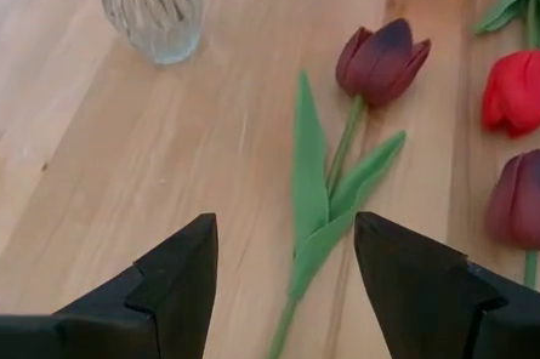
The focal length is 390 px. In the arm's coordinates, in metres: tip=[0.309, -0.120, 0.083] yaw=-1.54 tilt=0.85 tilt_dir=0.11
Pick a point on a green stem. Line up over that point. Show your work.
Green stem: pixel (288, 313)
Spot straight below the gripper: (287, 296)
Offset right in the picture ≈ 0.000 m
Offset up in the picture ≈ -0.008 m
Picture right, in the arm's axes = (cos(yaw), sin(yaw)) = (cos(-1.54), sin(-1.54)) = (0.031, -1.000)
Picture up, in the arm's axes = (-sin(yaw), cos(yaw)) = (1.000, 0.031)
Move = offset right × picture right + offset up × picture up = 0.000 × (0.031, -1.000) + (-0.008) × (1.000, 0.031) = (-0.008, 0.000) m
New position = tip + move = (0.309, -0.120) + (-0.008, 0.000) = (0.301, -0.120) m
Length of the move = √((-0.008)² + 0.000²) = 0.008 m
Lined up to begin with (within 0.02 m)? 0.008 < 0.02, so yes
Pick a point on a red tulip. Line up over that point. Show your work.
Red tulip: pixel (528, 84)
Spot straight below the gripper: (287, 296)
Offset right in the picture ≈ 0.124 m
Offset up in the picture ≈ 0.091 m
Picture right, in the arm's axes = (cos(yaw), sin(yaw)) = (cos(-1.54), sin(-1.54)) = (0.031, -1.000)
Picture up, in the arm's axes = (-sin(yaw), cos(yaw)) = (1.000, 0.031)
Move = offset right × picture right + offset up × picture up = 0.124 × (0.031, -1.000) + 0.091 × (1.000, 0.031) = (0.095, -0.121) m
New position = tip + move = (0.309, -0.120) + (0.095, -0.121) = (0.404, -0.241) m
Length of the move = √(0.095² + (-0.121)²) = 0.154 m
Lined up to begin with (within 0.02 m)? 0.154 ≥ 0.02, so no
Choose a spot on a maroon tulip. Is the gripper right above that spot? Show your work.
Maroon tulip: pixel (382, 58)
Spot straight below the gripper: (287, 296)
Offset right in the picture ≈ 0.058 m
Offset up in the picture ≈ 0.116 m
Picture right, in the arm's axes = (cos(yaw), sin(yaw)) = (cos(-1.54), sin(-1.54)) = (0.031, -1.000)
Picture up, in the arm's axes = (-sin(yaw), cos(yaw)) = (1.000, 0.031)
Move = offset right × picture right + offset up × picture up = 0.058 × (0.031, -1.000) + 0.116 × (1.000, 0.031) = (0.118, -0.054) m
New position = tip + move = (0.309, -0.120) + (0.118, -0.054) = (0.427, -0.174) m
Length of the move = √(0.118² + (-0.054)²) = 0.130 m
Lined up (within 0.02 m)? 0.130 ≥ 0.02, so no
